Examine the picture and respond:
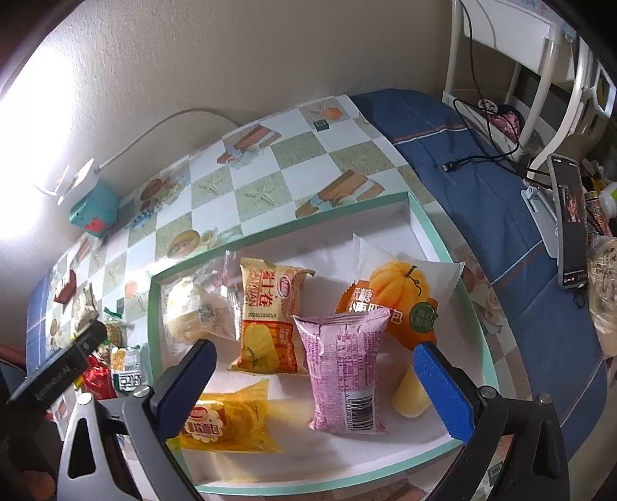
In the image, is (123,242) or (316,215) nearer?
(316,215)

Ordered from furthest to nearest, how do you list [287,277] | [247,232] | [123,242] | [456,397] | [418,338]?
[123,242] → [247,232] → [287,277] → [418,338] → [456,397]

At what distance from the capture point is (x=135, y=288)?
25.1 cm

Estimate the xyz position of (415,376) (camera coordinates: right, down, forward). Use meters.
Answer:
(0.075, 0.077, 0.149)

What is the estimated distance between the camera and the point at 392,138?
0.926 feet

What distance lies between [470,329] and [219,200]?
1.023 feet

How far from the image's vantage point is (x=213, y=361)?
0.331 feet

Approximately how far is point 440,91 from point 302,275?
0.530m

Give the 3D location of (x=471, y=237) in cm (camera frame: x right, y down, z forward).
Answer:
(17.1, -3.7, 21.1)

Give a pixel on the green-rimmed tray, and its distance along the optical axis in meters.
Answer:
(473, 315), 0.158 meters

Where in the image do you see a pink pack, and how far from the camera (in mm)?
(343,370), 134 mm

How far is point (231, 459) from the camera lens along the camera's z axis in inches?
6.27

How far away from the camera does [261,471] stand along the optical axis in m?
0.153

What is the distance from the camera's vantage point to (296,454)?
0.519 ft

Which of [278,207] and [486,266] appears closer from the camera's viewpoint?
[486,266]

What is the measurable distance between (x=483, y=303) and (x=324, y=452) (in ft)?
0.651

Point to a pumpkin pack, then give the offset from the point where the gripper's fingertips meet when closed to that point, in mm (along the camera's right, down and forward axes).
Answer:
(393,289), offset (53, -24, 23)

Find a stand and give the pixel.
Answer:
[543, 221]

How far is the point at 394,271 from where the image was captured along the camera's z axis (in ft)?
0.520

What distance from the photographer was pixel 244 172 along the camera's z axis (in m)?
0.292

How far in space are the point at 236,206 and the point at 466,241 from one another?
26.5cm
